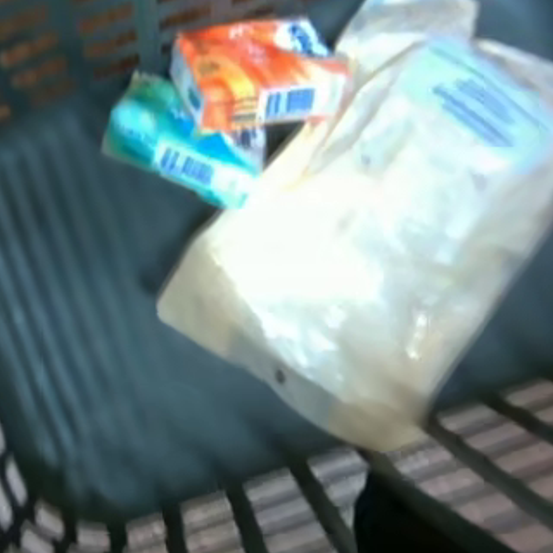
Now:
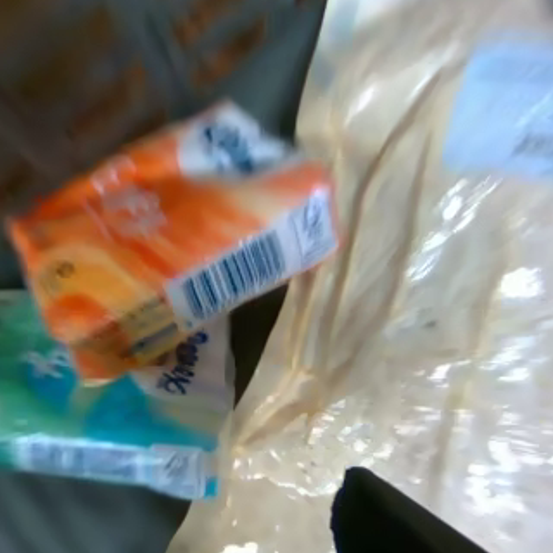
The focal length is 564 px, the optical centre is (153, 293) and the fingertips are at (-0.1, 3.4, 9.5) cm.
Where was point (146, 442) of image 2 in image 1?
[224, 165]
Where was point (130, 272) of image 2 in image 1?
[248, 78]
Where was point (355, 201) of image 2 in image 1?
[353, 92]
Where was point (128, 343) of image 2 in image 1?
[233, 113]
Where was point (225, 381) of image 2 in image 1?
[259, 159]
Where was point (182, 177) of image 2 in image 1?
[275, 46]
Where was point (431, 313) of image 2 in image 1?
[368, 156]
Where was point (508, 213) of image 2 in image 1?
[417, 119]
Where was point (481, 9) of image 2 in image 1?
[443, 20]
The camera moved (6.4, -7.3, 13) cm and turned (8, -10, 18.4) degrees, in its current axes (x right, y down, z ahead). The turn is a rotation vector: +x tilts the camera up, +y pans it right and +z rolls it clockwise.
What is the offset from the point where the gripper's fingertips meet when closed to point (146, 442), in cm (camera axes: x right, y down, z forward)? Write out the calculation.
Same point in image 1: (224, 165)
Lens distortion: small
With the camera's turn undone = (224, 165) rotated by (-8, 10, -18.4) degrees = (290, 210)
Parallax in y = 210 - 442 = -232 px
Pixels from centre = 210 - 293 = -83 px
Depth = (focal length * move down - pixels from centre * move ahead) / parallax = (564 * (-7.3) - (-83) * 13) / (-232) = (-4117.2 - (-1079)) / (-232) = -3038.2 / (-232) = 13.1 cm
Right of the camera = (x - centre x) * depth / focal length = (146 - 153) * 13.1 / 564 = -0.2 cm
Down from the camera = (y - centre y) * depth / focal length = (442 - 293) * 13.1 / 564 = 3.5 cm
Offset = (right, down, depth) - fingertips = (-0.2, 3.5, 13.1) - (-0.1, 3.4, 9.5) = (-0.1, 0.1, 3.6) cm
Between the fingers? no
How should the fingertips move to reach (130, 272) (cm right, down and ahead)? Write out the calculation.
Same point in image 1: (248, 78)
Lens distortion: small
With the camera's turn undone = (248, 78) rotated by (-8, 10, -18.4) degrees = (284, 123)
Parallax in x = 284 - 130 = 154 px
Pixels from centre = 284 - 153 = 131 px
Depth = (focal length * move right - pixels from centre * move ahead) / parallax = (564 * 6.4 - 131 * 13) / 154 = (3609.6 - 1703) / 154 = 1906.6 / 154 = 12.4 cm
Right of the camera = (x - centre x) * depth / focal length = (130 - 153) * 12.4 / 564 = -0.5 cm
Down from the camera = (y - centre y) * depth / focal length = (272 - 293) * 12.4 / 564 = -0.5 cm
Offset = (right, down, depth) - fingertips = (-0.5, -0.5, 12.4) - (-0.1, 3.4, 9.5) = (-0.4, -3.9, 2.9) cm
Between the fingers? no
